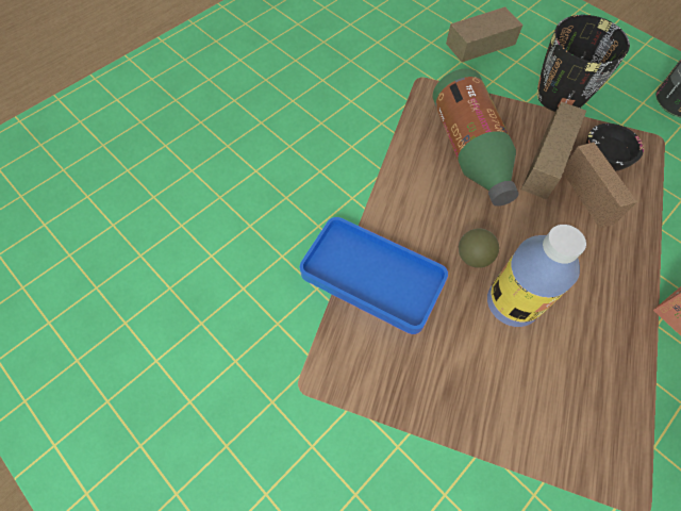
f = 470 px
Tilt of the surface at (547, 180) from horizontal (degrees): 89
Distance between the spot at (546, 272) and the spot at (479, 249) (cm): 10
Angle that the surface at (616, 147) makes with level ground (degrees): 0
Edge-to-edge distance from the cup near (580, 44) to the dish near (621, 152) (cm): 4
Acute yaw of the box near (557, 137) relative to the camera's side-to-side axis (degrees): 62
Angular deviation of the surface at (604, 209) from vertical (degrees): 0
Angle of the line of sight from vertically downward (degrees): 28
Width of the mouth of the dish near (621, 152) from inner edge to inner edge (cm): 6
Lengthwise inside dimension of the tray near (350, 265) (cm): 14
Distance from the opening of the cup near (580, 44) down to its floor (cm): 9
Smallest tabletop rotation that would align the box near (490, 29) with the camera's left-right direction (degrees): 25
